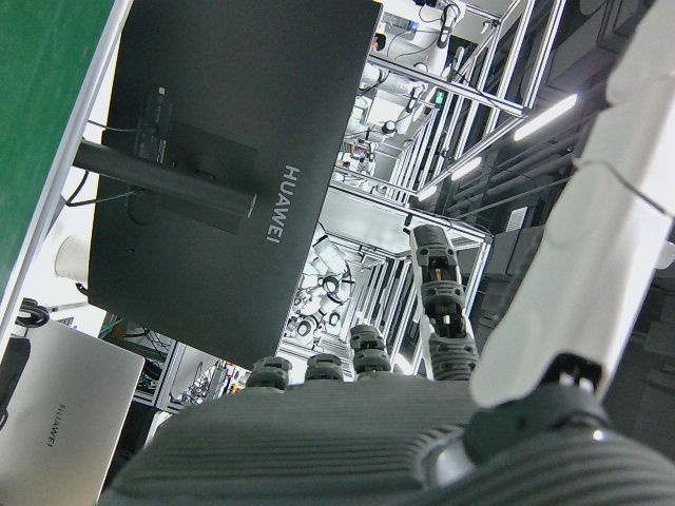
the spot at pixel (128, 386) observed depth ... 28.2 inches
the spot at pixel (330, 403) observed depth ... 3.6 inches
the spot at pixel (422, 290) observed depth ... 7.6 inches
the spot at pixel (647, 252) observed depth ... 2.7 inches
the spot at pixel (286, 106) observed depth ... 21.9 inches
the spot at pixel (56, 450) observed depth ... 27.9 inches
